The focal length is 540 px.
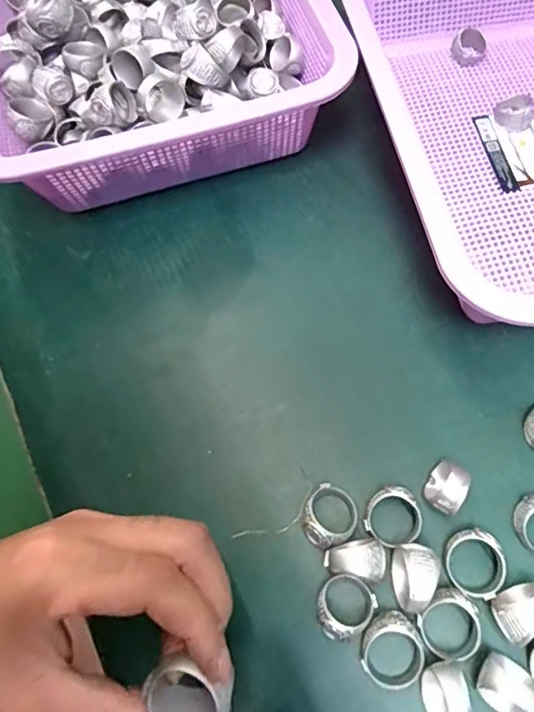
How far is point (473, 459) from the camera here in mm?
279

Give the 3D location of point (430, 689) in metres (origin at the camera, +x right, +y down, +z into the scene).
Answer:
(0.069, 0.137, 0.239)

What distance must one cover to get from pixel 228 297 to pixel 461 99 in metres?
0.227

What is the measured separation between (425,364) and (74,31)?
0.302 m

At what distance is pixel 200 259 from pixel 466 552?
0.220 m

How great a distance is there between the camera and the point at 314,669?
10.07 inches

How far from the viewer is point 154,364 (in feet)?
1.039

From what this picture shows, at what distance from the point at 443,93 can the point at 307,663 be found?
14.26 inches

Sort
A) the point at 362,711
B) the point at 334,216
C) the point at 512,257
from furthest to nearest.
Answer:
the point at 334,216 → the point at 512,257 → the point at 362,711

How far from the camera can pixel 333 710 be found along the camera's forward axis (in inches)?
9.85

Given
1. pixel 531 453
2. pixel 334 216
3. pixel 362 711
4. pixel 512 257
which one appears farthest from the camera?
pixel 334 216

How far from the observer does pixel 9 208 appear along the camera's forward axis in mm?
360

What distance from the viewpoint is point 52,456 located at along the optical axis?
29.9cm

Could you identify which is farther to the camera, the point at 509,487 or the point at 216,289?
the point at 216,289

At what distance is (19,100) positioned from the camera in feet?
1.069

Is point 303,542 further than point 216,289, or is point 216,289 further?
point 216,289

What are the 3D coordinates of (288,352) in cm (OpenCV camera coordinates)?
(1.3, -0.3, 30.9)

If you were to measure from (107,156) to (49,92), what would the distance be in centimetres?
9.2

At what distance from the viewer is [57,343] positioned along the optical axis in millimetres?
325

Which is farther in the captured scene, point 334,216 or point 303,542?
point 334,216

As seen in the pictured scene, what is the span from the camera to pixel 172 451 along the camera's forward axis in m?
0.295

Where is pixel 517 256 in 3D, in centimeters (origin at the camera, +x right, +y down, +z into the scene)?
(15.4, -6.1, 31.2)

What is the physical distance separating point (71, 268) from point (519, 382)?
273 millimetres
